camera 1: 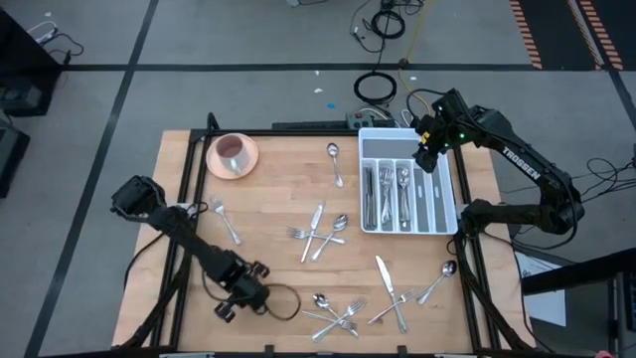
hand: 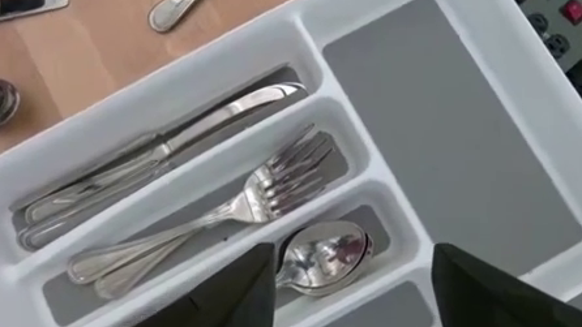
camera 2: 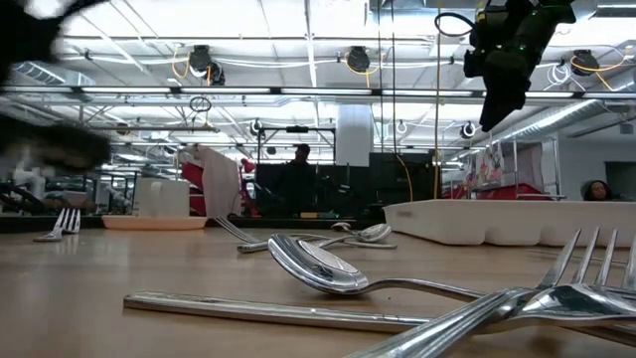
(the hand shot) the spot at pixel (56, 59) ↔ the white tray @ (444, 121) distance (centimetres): 29.5
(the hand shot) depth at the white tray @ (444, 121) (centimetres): 29.8
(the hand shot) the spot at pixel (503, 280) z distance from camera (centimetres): 8.3
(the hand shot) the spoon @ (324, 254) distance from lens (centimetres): 25.9
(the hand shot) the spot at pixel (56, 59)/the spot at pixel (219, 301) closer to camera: spot at pixel (219, 301)
